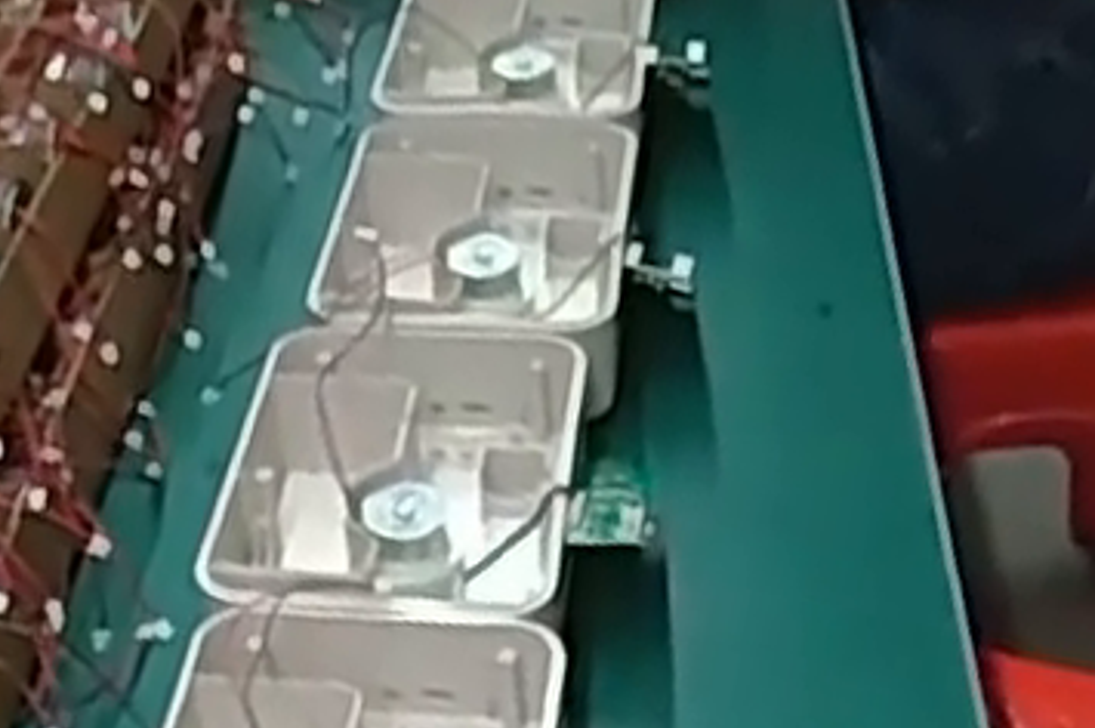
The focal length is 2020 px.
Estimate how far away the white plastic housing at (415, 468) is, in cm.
59.5
